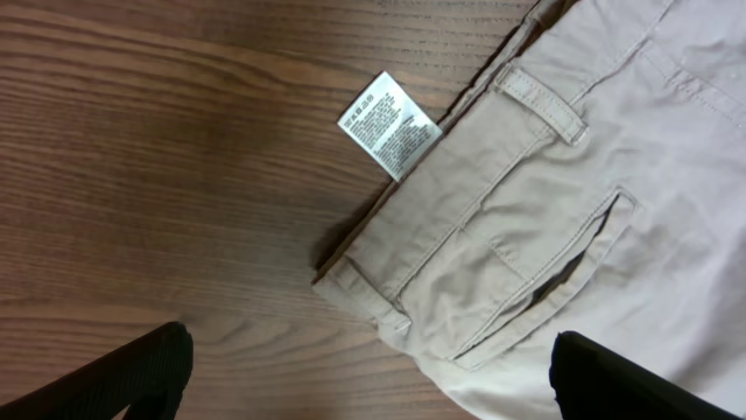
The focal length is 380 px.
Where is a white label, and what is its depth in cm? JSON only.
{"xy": [385, 121], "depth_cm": 20.3}
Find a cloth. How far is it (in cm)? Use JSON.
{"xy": [581, 173], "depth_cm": 22.0}
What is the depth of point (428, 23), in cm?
18.7
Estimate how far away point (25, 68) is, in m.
0.184
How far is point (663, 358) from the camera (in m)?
0.257
